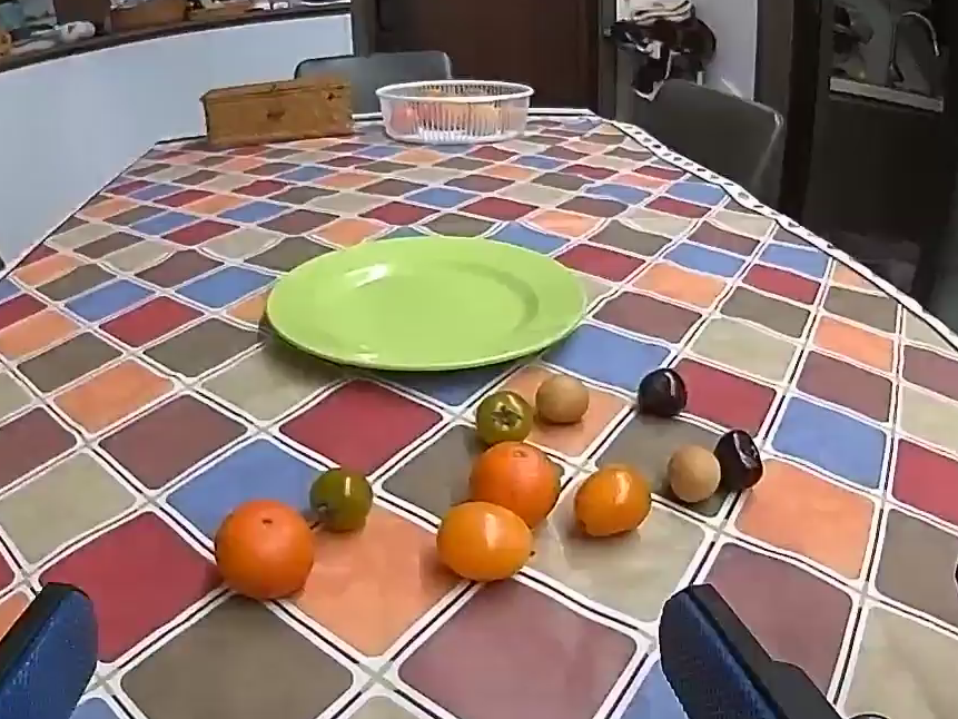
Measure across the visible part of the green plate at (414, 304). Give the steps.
Real size ~ 21.6 cm
Edges: (268, 303), (585, 303)
Size in the image = 585 - 268 = 317 px
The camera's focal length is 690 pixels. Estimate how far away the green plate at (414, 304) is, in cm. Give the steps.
Depth = focal length * real size / size in the image = 690 * 21.6 / 317 = 47.0 cm
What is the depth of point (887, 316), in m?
0.450
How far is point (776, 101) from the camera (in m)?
1.716
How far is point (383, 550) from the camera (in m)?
0.288
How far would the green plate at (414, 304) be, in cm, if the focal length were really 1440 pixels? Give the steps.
Depth = focal length * real size / size in the image = 1440 * 21.6 / 317 = 98.1 cm
